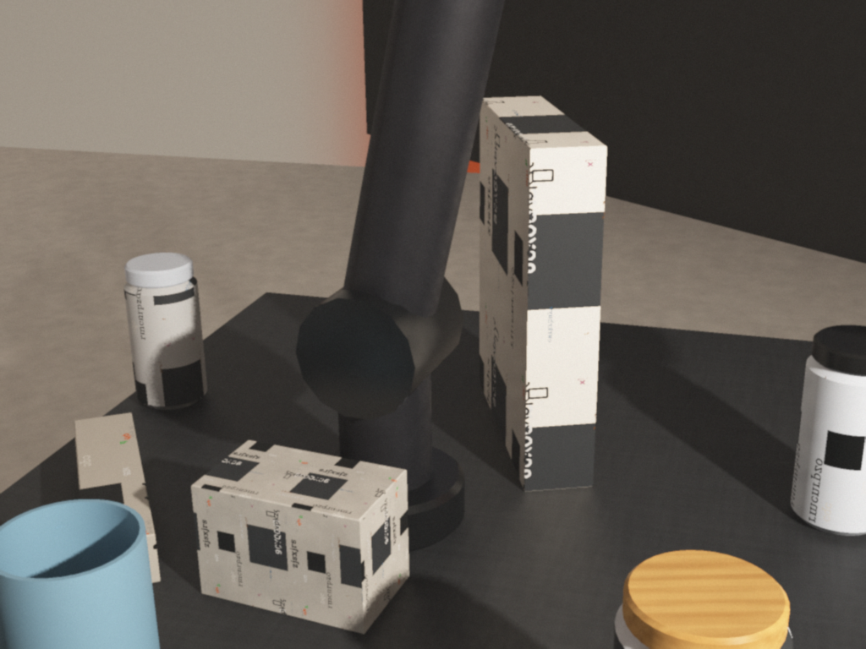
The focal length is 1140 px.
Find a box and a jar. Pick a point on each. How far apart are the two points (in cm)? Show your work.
Box: at (540, 286), depth ~ 79.0 cm
Jar: at (165, 330), depth ~ 95.9 cm
Gap across the image ~ 30.3 cm
Depth gap = 95.9 - 79.0 = 16.9 cm
Distance = sqrt(gap across the image**2 + depth gap**2) = sqrt(30.3**2 + 16.9**2) = 34.7 cm
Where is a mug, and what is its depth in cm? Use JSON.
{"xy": [84, 598], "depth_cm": 58.6}
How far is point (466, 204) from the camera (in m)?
4.675
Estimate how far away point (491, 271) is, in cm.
93.5
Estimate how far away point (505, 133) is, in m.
0.841
